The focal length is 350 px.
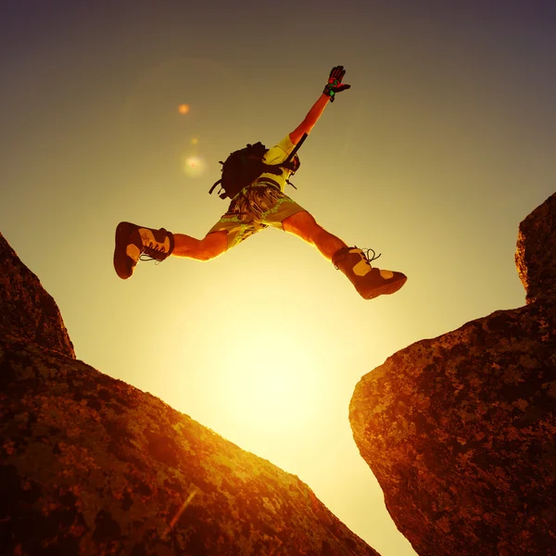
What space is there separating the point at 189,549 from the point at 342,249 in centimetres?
311

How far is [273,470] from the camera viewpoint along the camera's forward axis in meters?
3.01

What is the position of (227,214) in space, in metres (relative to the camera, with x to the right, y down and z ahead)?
(-0.75, -0.94, 5.14)

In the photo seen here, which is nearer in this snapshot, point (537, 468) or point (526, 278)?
point (537, 468)

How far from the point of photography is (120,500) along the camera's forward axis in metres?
1.59

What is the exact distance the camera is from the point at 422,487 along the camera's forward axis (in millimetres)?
3252

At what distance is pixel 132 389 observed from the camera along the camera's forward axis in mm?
2492

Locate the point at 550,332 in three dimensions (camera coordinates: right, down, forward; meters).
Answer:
(2.29, 0.46, 2.91)

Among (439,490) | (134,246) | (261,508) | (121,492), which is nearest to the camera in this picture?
(121,492)

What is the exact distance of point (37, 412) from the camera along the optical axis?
1.70m

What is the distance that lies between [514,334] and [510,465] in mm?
1058

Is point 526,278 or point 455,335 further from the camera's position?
point 526,278

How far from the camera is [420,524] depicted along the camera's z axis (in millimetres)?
3449

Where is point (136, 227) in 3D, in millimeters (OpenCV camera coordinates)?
(-1559, -557, 3818)

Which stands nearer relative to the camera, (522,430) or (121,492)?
(121,492)

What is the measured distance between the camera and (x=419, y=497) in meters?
3.29

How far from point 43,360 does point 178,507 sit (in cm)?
116

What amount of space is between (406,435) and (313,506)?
1.11 meters

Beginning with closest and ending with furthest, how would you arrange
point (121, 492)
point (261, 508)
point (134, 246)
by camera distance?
point (121, 492)
point (261, 508)
point (134, 246)

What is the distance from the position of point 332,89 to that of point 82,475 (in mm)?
5878

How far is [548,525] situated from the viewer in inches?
106

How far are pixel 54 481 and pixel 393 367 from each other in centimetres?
305

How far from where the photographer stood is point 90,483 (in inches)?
61.7
